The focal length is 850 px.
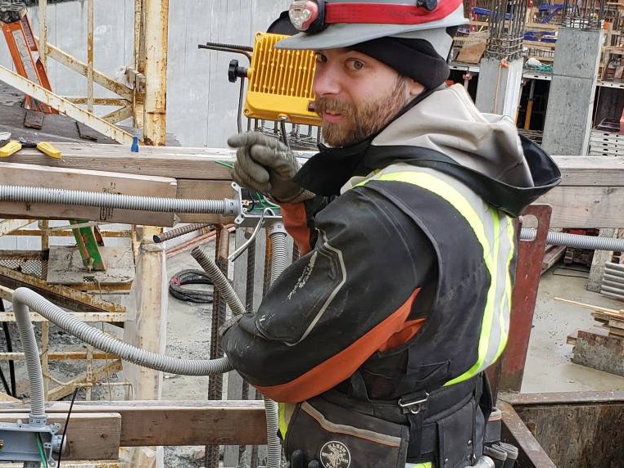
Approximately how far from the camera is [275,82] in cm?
384

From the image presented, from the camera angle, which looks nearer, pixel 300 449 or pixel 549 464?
pixel 300 449

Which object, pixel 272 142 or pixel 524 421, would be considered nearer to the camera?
pixel 272 142

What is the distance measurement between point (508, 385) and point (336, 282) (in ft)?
5.56

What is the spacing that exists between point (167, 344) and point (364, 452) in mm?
7963

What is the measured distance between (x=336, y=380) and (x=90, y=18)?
466 cm

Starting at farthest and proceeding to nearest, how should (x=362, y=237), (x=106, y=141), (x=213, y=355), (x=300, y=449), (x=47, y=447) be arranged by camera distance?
(x=106, y=141), (x=213, y=355), (x=47, y=447), (x=300, y=449), (x=362, y=237)

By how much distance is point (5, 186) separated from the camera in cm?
241

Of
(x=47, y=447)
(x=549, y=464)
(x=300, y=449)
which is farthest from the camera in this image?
(x=549, y=464)

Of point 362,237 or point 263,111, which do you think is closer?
point 362,237

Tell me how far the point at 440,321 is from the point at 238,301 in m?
0.89

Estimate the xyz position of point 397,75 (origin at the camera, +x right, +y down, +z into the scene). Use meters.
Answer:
(0.20, -0.37, 1.98)

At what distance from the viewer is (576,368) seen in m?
10.8

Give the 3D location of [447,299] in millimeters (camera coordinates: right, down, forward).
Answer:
(280, 136, 1774)

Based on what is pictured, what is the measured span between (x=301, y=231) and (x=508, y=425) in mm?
1171

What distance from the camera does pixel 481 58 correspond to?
18131 millimetres

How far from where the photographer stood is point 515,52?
16895 mm

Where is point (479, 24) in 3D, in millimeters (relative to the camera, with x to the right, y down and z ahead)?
(4138, -5170, 21008)

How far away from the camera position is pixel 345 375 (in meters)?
1.85

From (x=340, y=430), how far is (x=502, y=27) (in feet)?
52.5

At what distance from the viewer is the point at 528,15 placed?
21.7 metres

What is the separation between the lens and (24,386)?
821 centimetres

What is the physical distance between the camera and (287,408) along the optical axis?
2.12 metres
